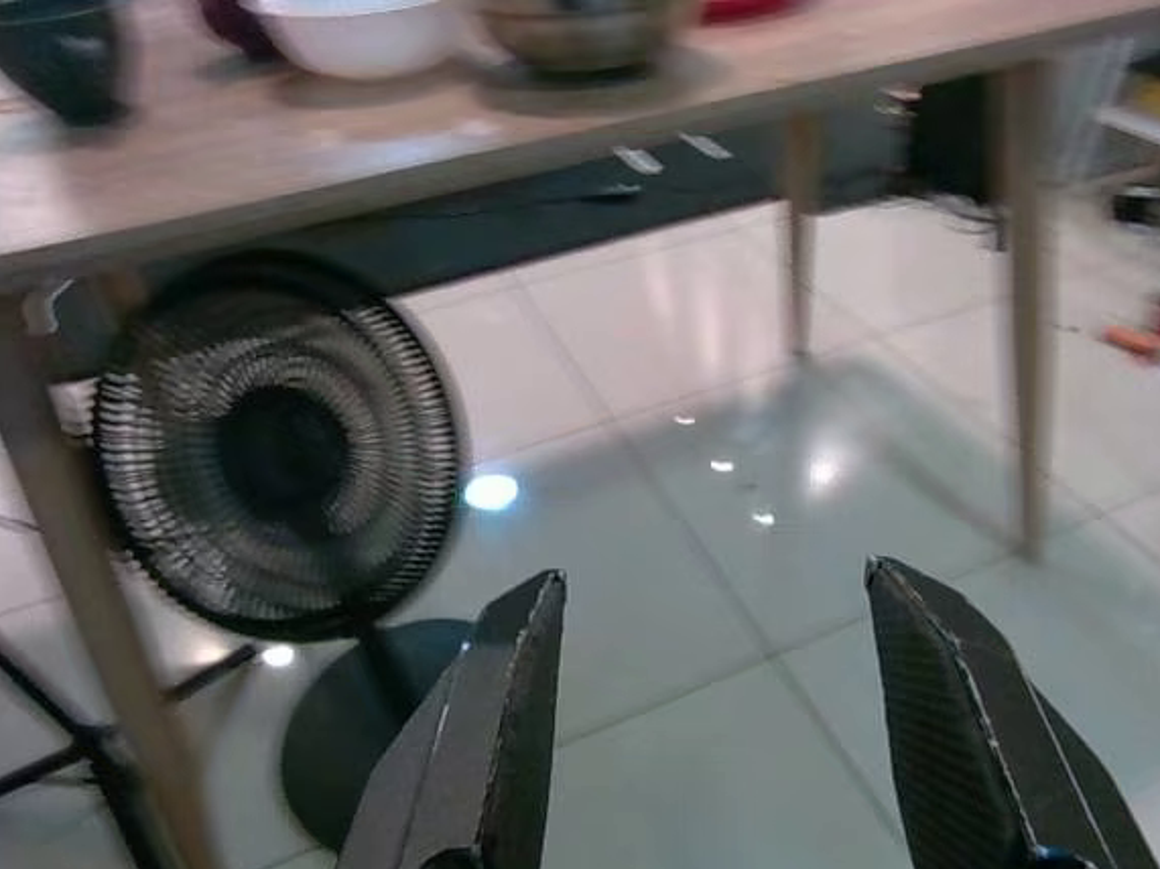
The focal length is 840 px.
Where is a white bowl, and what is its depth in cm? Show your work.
Location: (342, 39)
Edges: (275, 40), (452, 40)
Apparent size = 452 − 275 = 177 px
Actual size ≈ 11.3 cm
Distance = focal length × actual size ÷ apparent size = 840 × 11.3 ÷ 177 = 53.6 cm
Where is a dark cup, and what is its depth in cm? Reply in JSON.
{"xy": [61, 51], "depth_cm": 49.3}
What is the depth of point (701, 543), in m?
1.125
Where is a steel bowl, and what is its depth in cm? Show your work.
Location: (553, 35)
Edges: (492, 37), (675, 37)
Apparent size = 675 − 492 = 183 px
Actual size ≈ 11.5 cm
Distance = focal length × actual size ÷ apparent size = 840 × 11.5 ÷ 183 = 52.8 cm
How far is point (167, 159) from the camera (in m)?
0.472
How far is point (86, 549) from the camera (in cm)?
56.7
